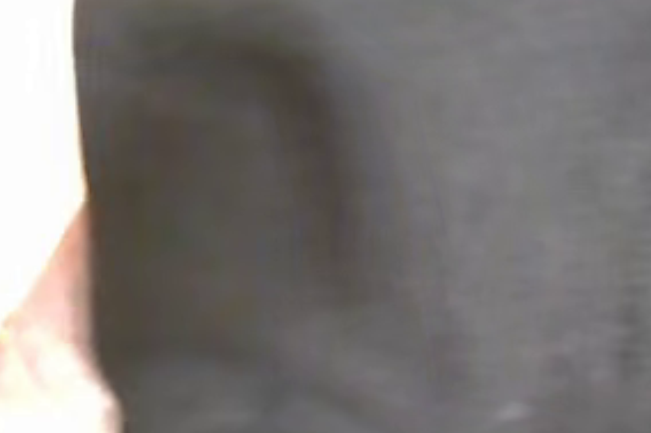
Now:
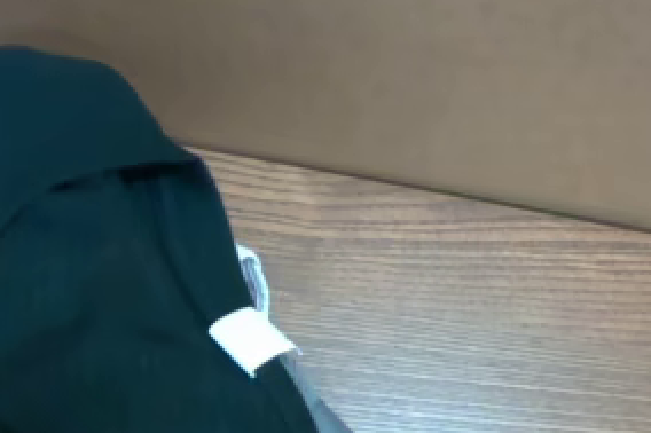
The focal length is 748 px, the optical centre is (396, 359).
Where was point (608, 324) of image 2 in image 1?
out of view
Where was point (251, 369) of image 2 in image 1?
out of view
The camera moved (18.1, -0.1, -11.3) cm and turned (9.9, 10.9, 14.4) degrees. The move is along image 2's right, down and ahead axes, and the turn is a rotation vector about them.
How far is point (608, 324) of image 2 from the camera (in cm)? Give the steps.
Match in image 1: out of view, so can't triangulate
Depth: about 48.5 cm
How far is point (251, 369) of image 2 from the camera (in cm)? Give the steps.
Match in image 1: out of view, so can't triangulate
Depth: about 28.6 cm
